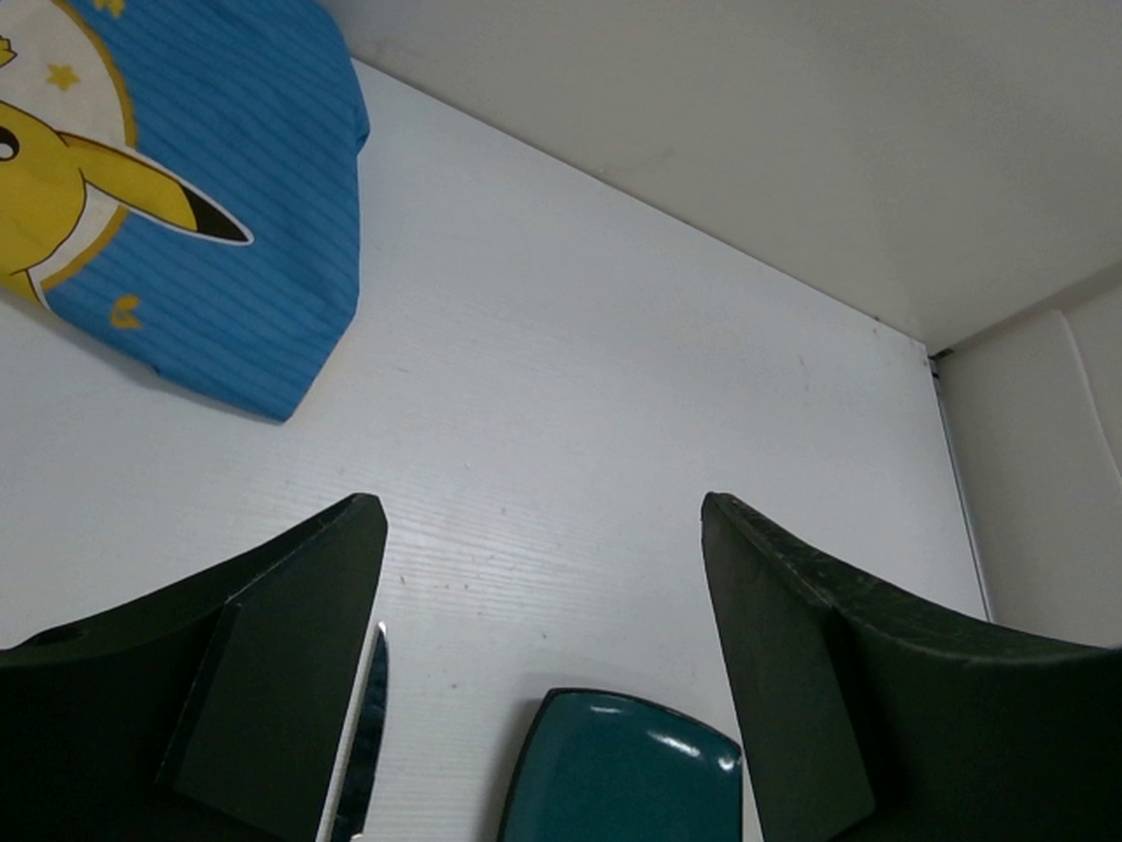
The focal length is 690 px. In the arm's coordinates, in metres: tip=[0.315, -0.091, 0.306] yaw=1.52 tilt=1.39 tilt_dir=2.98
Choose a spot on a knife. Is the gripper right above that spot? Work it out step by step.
Knife: pixel (356, 788)
Going straight down, the gripper lands at: (275, 668)
Offset right in the image ≈ 0.053 m
Offset up in the image ≈ -0.059 m
Image right, in the arm's axes = (cos(yaw), sin(yaw)) = (cos(1.52), sin(1.52)) = (0.051, 0.999)
Image up, in the arm's axes = (-sin(yaw), cos(yaw)) = (-0.999, 0.051)
Move = offset right × image right + offset up × image up = 0.053 × (0.051, 0.999) + (-0.059) × (-0.999, 0.051) = (0.062, 0.050) m
New position = tip + move = (0.315, -0.091) + (0.062, 0.050) = (0.377, -0.041) m
Length of the move = √(0.062² + 0.050²) = 0.080 m
Lined up (within 0.02 m)? 0.080 ≥ 0.02, so no
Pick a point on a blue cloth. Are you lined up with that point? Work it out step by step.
Blue cloth: pixel (235, 306)
Going straight down, the gripper lands at: (275, 668)
Offset right in the image ≈ -0.065 m
Offset up in the image ≈ 0.207 m
Image right, in the arm's axes = (cos(yaw), sin(yaw)) = (cos(1.52), sin(1.52)) = (0.051, 0.999)
Image up, in the arm's axes = (-sin(yaw), cos(yaw)) = (-0.999, 0.051)
Move = offset right × image right + offset up × image up = -0.065 × (0.051, 0.999) + 0.207 × (-0.999, 0.051) = (-0.210, -0.054) m
New position = tip + move = (0.315, -0.091) + (-0.210, -0.054) = (0.105, -0.145) m
Length of the move = √((-0.210)² + (-0.054)²) = 0.217 m
Lined up (within 0.02 m)? 0.217 ≥ 0.02, so no
